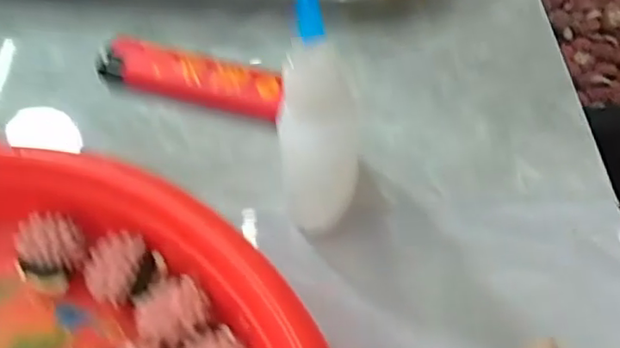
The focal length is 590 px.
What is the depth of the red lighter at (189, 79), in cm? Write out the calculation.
Edge pixels: (100, 55), (281, 98)
Actual span ≈ 6.9 cm
Span in pixels = √((281 - 100)² + (98 - 55)²) = 186 px
Distance from the camera = focal length · actual span / span in pixels = 590 · 6.9 / 186 = 21.9 cm
